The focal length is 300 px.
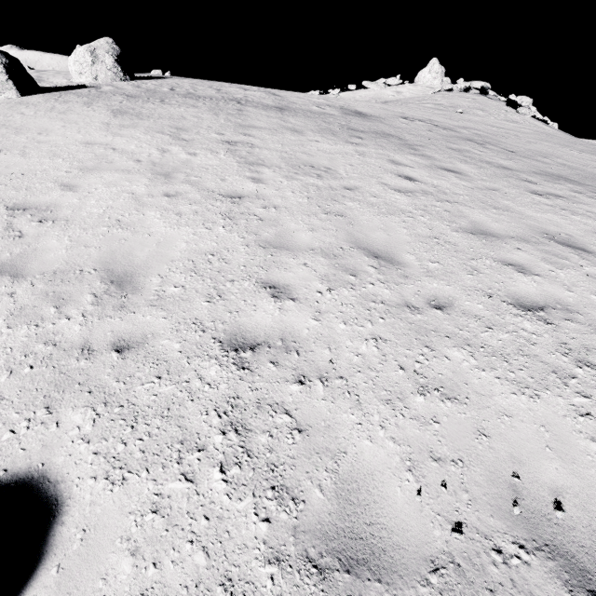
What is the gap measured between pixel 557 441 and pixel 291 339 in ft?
9.32

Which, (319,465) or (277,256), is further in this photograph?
(277,256)

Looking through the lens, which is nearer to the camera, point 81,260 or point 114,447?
point 114,447

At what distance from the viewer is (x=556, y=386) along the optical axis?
3352 mm

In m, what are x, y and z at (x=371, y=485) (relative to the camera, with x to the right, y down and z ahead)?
(0.62, 1.60, 2.54)

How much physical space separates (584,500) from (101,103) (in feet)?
59.4

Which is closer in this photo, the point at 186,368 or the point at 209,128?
the point at 186,368

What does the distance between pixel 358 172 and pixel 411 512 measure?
7834mm

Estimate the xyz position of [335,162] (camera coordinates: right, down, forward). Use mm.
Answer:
(1110, -3989, 8773)

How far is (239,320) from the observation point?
3885 millimetres

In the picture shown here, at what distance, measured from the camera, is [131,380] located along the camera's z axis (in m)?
3.21

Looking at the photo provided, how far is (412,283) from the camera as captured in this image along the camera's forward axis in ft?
15.1

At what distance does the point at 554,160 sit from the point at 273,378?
15.0m

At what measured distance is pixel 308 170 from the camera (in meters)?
8.09

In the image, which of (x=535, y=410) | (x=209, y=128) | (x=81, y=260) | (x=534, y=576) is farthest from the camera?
(x=209, y=128)

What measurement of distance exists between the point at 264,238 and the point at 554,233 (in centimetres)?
614

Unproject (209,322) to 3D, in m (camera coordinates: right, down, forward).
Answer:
(-1.14, 0.32, 3.85)

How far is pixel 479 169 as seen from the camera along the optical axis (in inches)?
374

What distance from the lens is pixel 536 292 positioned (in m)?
4.61

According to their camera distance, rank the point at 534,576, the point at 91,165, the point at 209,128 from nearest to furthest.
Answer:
1. the point at 534,576
2. the point at 91,165
3. the point at 209,128

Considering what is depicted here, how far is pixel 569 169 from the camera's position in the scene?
11.1 metres

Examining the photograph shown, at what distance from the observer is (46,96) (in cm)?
1372

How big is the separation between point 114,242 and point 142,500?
420 cm
